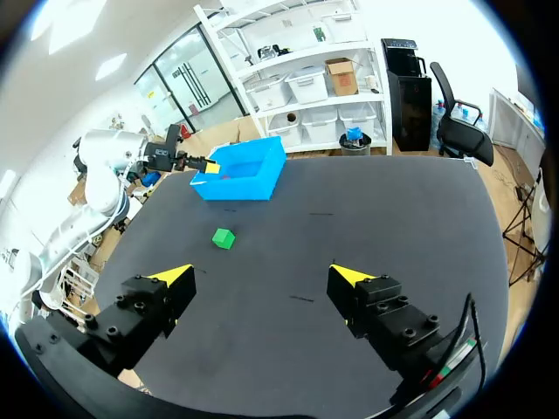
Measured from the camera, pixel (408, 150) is 128.8 centimetres away.
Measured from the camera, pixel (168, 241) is 45.8 centimetres away.
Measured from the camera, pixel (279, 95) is 126.0 centimetres away.
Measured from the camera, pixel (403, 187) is 29.6 centimetres away.
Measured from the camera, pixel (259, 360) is 19.6 centimetres away.
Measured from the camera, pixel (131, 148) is 31.8 centimetres away.
